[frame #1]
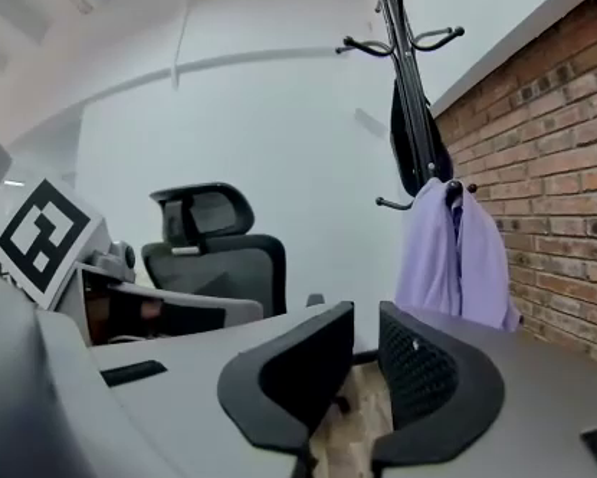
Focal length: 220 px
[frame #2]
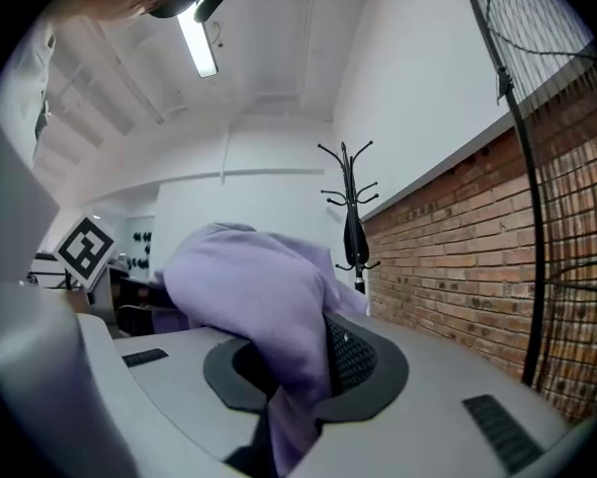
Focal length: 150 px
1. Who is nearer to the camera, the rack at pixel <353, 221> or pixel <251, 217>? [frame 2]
the rack at pixel <353, 221>
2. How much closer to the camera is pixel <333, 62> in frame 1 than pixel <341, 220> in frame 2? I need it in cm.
41.4 cm
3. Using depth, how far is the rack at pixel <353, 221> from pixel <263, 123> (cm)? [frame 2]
approximately 193.9 cm
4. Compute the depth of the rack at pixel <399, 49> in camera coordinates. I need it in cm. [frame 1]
approximately 30.3 cm
